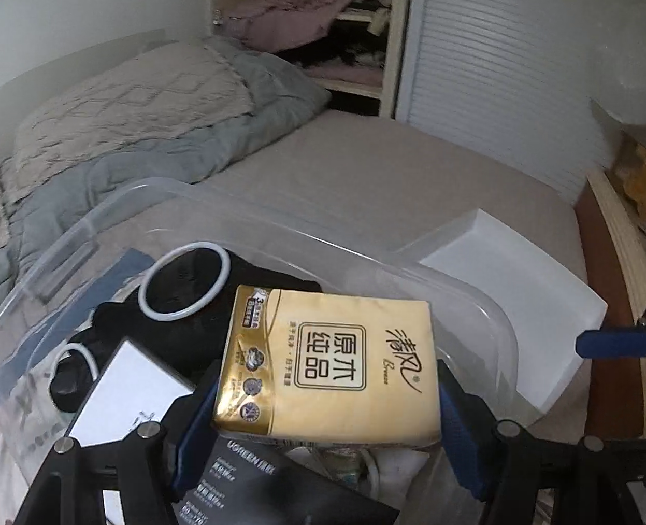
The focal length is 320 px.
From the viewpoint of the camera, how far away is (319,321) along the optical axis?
0.344ft

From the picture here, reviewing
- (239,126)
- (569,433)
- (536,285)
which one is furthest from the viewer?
(239,126)

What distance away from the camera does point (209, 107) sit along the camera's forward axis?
0.719m

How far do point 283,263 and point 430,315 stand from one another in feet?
0.536

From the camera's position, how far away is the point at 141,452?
0.198ft

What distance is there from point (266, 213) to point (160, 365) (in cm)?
13.7

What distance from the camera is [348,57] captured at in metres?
1.014

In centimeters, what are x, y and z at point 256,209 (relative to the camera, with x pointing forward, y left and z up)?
(24.8, 5.3, 4.2)

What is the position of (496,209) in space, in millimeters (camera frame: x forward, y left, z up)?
(643, -392, 126)

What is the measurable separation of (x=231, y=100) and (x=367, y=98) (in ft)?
1.538

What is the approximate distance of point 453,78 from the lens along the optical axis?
29.71 inches

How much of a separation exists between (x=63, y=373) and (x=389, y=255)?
0.954 ft

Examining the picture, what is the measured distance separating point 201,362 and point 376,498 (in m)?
0.151

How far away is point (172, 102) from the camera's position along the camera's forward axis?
666mm

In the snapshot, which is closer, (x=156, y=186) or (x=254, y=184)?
(x=156, y=186)

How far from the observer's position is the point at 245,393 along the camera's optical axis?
8.9cm

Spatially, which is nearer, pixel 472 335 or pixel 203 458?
pixel 203 458

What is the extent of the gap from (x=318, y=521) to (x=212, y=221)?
0.795ft

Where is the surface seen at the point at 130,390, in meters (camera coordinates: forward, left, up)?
(0.157, 0.118, -0.076)

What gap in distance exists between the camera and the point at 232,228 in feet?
0.863

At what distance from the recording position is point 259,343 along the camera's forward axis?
0.327ft

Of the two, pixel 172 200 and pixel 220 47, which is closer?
pixel 172 200

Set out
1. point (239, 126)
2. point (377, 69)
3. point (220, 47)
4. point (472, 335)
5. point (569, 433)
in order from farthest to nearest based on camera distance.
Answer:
point (377, 69) → point (220, 47) → point (239, 126) → point (569, 433) → point (472, 335)
